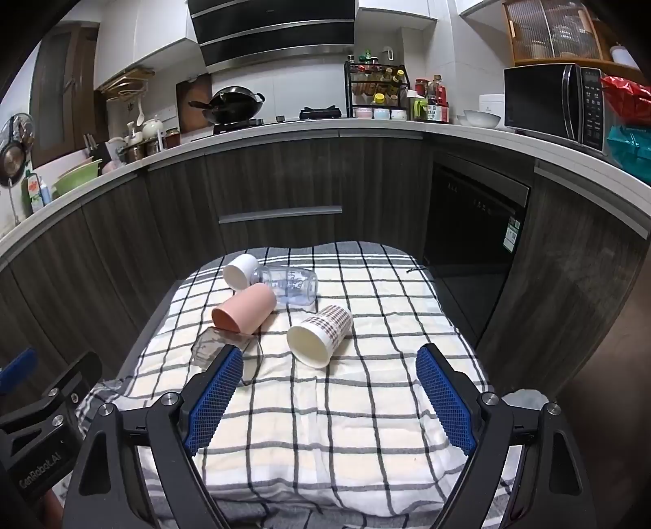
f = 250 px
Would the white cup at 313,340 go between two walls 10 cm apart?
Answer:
Yes
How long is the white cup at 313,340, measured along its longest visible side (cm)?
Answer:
10.1
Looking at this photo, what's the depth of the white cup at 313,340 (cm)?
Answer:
33.3
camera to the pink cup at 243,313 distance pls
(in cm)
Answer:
37.9
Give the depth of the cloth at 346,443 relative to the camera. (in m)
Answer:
0.256
